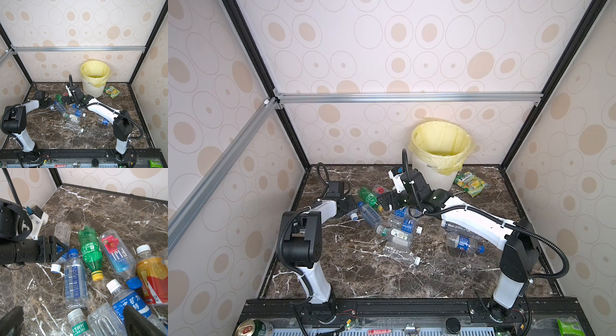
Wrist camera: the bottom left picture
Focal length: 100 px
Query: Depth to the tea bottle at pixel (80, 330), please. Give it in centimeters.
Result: The picture puts the tea bottle at pixel (80, 330) at a depth of 23.5 cm.
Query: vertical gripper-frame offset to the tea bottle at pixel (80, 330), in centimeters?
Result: In the end effector frame, the vertical misalignment between the approach axis and the tea bottle at pixel (80, 330) is 16.7 cm down.
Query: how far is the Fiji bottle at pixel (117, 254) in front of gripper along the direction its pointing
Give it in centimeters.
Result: The Fiji bottle at pixel (117, 254) lies ahead of the gripper tips, along the gripper axis, by 17.4 cm.
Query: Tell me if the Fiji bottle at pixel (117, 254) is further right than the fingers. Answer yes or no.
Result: Yes
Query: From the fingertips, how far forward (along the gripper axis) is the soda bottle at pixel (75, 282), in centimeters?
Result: Looking down the gripper's axis, the fingertips are behind the soda bottle at pixel (75, 282) by 14.7 cm.
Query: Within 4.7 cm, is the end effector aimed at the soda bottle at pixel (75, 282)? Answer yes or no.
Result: No
